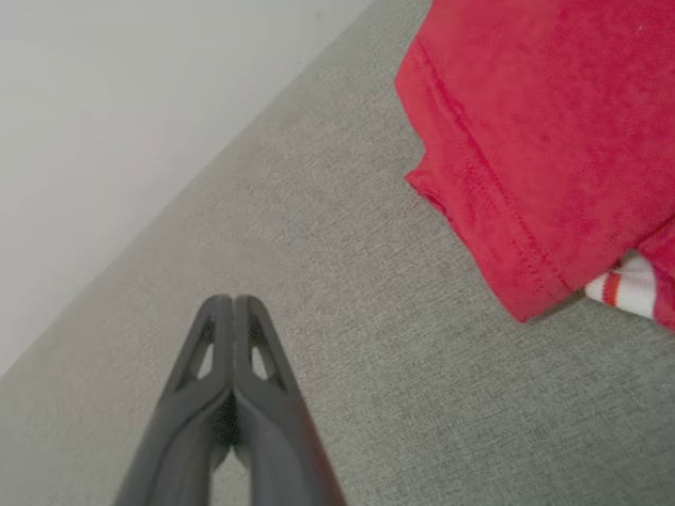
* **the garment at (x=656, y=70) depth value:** 171 mm.
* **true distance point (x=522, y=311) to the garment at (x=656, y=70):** 81 mm.
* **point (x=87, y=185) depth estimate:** 577 mm.
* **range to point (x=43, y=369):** 476 mm.
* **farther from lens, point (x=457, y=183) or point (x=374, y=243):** Point (x=374, y=243).
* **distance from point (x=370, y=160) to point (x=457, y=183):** 89 mm.
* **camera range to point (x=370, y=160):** 284 mm.
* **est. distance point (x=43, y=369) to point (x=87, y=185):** 220 mm.
